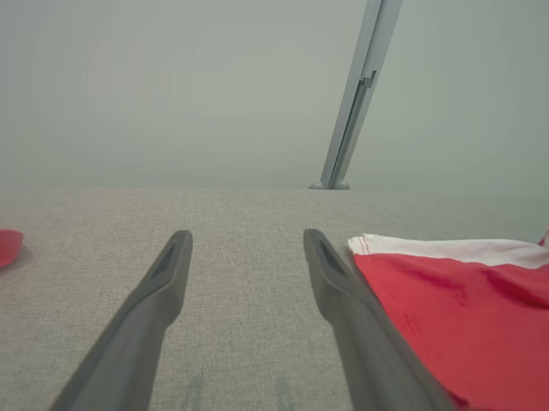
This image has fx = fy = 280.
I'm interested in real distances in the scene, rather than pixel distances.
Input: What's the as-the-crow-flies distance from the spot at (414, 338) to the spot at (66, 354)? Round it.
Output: 22 cm
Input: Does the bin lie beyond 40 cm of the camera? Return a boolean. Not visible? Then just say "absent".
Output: absent
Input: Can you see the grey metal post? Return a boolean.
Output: true
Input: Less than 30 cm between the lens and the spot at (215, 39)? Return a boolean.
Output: false
